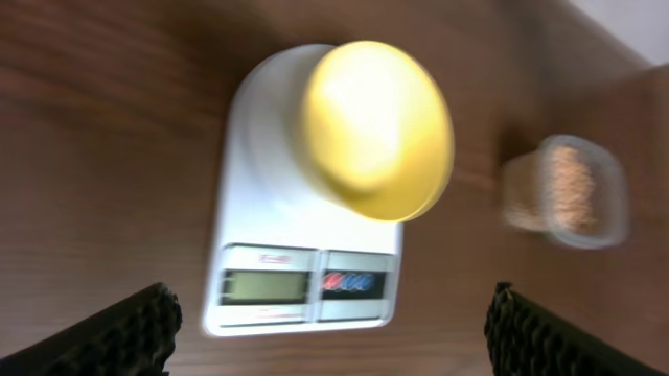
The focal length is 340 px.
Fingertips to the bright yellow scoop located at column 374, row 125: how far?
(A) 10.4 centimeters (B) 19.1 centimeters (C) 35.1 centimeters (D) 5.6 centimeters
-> B
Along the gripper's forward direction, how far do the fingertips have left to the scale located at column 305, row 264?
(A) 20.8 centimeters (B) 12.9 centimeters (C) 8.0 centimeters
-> B
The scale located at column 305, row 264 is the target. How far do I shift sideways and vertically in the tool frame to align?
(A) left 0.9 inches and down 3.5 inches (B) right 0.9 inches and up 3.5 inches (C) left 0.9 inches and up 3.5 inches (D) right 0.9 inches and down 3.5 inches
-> A
